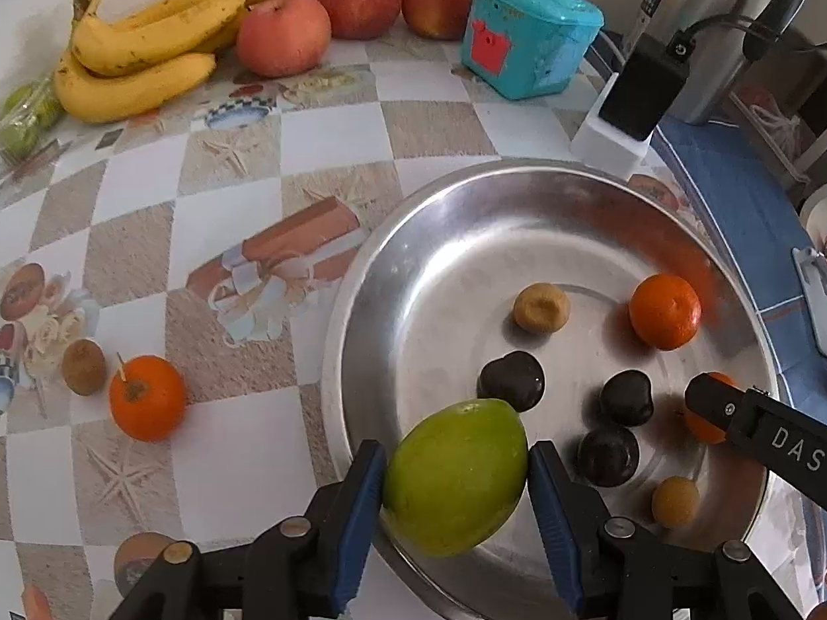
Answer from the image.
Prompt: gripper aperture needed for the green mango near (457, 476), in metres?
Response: 0.040 metres.

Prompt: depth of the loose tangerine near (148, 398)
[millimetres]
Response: 126 millimetres.

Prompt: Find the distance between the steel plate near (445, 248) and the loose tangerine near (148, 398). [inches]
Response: 5.9 inches.

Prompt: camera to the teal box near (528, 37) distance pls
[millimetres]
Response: 211 millimetres.

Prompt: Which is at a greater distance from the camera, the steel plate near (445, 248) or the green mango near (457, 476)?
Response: The steel plate.

